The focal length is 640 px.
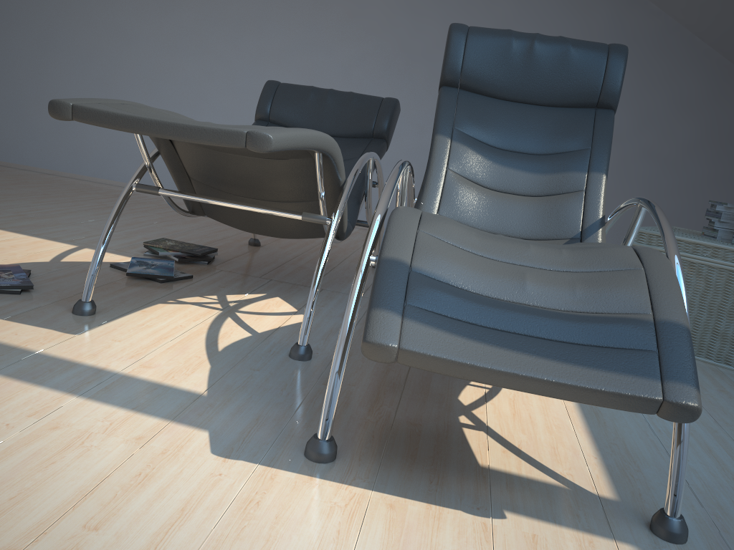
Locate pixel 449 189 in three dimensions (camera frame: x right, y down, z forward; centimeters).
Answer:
(31, -32, 238)

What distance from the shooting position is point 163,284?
265 centimetres

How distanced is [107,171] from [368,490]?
4968 millimetres

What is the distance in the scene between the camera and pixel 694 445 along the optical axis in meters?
1.83

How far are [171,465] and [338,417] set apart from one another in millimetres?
477

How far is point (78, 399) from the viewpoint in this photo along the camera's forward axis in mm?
1530

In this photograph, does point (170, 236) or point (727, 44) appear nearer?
point (170, 236)

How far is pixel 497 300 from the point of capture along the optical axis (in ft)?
4.51

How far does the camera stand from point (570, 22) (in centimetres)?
473

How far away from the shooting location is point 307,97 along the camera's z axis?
3.36 meters

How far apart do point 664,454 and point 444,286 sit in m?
0.88

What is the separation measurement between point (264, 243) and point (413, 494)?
9.13 ft

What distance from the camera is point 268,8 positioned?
507cm

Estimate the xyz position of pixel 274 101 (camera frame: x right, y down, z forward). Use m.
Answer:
(-0.49, -0.92, 3.35)

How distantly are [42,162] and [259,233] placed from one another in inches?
153

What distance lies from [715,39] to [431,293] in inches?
166

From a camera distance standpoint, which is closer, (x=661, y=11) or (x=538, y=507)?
(x=538, y=507)

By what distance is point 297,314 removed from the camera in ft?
8.29

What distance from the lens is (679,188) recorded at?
481cm

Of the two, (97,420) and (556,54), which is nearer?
(97,420)

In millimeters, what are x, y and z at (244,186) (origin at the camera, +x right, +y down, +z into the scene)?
(-460, -333, 2393)

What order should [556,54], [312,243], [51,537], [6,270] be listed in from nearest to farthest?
[51,537]
[6,270]
[556,54]
[312,243]

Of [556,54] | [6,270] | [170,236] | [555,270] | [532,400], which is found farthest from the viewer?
[170,236]
